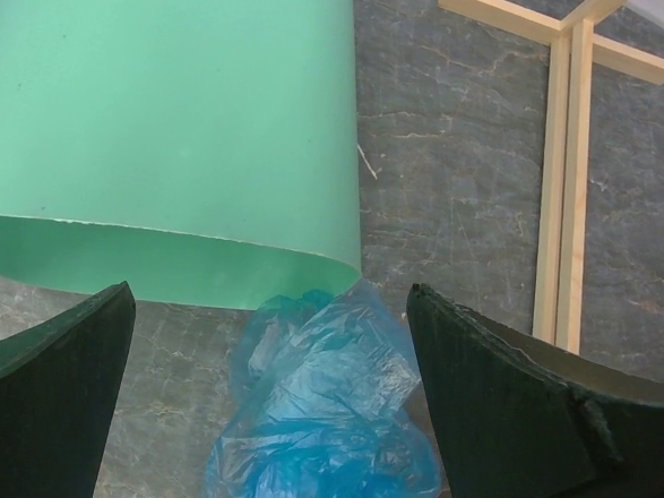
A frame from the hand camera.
Query: For alignment with the trash bag located at <329, 408>, is a rightward move of the end effector required?
Result: yes
Query: How far should the end effector advance along its axis to be level with the trash bag located at <329, 408>? I need it in centimetres. A rough figure will do.
Result: 2 cm
